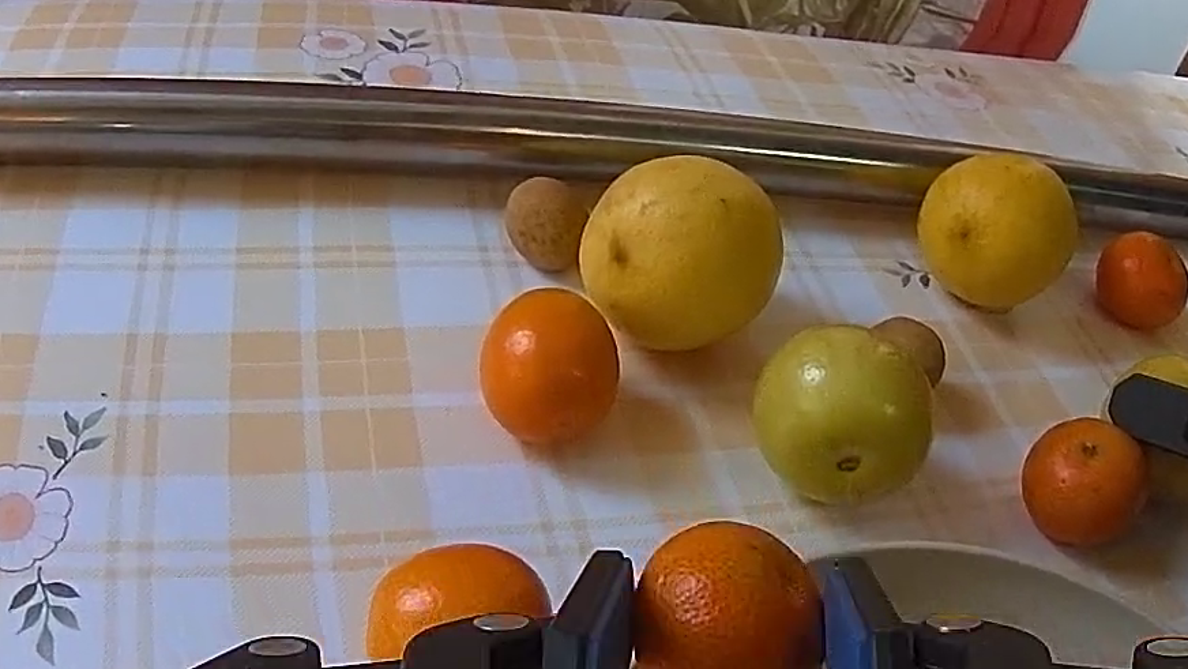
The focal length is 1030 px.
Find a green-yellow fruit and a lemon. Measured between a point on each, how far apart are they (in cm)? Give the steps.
Green-yellow fruit: pixel (843, 401), depth: about 25.2 cm
Lemon: pixel (684, 247), depth: about 26.8 cm
Difference across the image: about 5.6 cm
Depth difference = 26.8 - 25.2 = 1.6 cm
Total distance = sqrt(difference across the image^2 + depth difference^2) = sqrt(5.6^2 + 1.6^2) = 5.8 cm
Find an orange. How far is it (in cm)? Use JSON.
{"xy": [729, 621], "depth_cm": 13.7}
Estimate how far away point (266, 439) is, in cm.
23.7
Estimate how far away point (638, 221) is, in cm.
26.8
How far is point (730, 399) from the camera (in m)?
0.295
